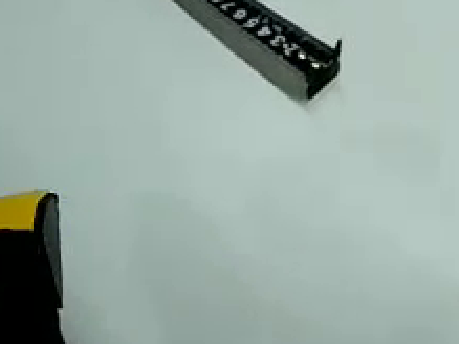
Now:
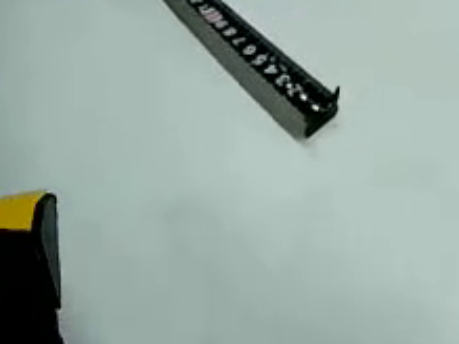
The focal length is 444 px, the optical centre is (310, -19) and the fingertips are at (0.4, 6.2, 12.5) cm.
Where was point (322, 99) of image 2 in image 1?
[323, 56]
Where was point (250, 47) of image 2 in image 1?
[240, 11]
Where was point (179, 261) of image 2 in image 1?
[177, 246]
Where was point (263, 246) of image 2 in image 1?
[268, 221]
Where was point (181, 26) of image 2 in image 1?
out of view
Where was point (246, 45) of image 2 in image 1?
[235, 9]
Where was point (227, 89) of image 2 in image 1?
[218, 56]
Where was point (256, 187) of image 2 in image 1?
[256, 157]
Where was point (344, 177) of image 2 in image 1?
[345, 143]
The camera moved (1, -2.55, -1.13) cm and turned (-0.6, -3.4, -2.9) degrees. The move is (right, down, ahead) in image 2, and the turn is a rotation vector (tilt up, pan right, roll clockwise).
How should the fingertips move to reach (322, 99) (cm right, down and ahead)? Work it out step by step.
Same point in image 1: (323, 56)
Lens distortion: small
With the camera's turn undone = (323, 56) rotated by (0.6, 3.4, 2.9) degrees = (346, 53)
Shift in y = 53 − 99 = -46 px
Pixels from centre = 53 − (-19) = 72 px
Depth = (focal length × move down − pixels from centre × move ahead) / shift = (444 × (-2.55) − 72 × (-1.13)) / (-46) = (-1132.2 − (-81.36)) / (-46) = -1050.84 / (-46) = 22.8 cm
Right of the camera ≈ 0.7 cm
Down from the camera ≈ 6.3 cm
Offset = (right, down, depth) − fingertips = (0.7, 6.3, 22.8) − (0.4, 6.2, 12.5) = (0.3, 0.1, 10.3) cm
Between the fingers? no
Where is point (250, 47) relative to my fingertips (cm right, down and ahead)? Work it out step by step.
Same point in image 1: (240, 11)
Lens distortion: small
With the camera's turn undone = (240, 11) rotated by (0.6, 3.4, 2.9) degrees = (266, 3)
Shift in y = 3 − 47 = -44 px
Pixels from centre = 3 − (-19) = 22 px
Depth = (focal length × move down − pixels from centre × move ahead) / shift = (444 × (-2.55) − 22 × (-1.13)) / (-44) = (-1132.2 − (-24.86)) / (-44) = -1107.34 / (-44) = 25.2 cm
Right of the camera = (x − centre x) × depth / focal length = (250 − 310) × 25.2 / 444 = -3.4 cm
Down from the camera = (y − centre y) × depth / focal length = (47 − (-19)) × 25.2 / 444 = 3.7 cm
Offset = (right, down, depth) − fingertips = (-3.4, 3.7, 25.2) − (0.4, 6.2, 12.5) = (-3.8, -2.5, 12.7) cm
Between the fingers? no
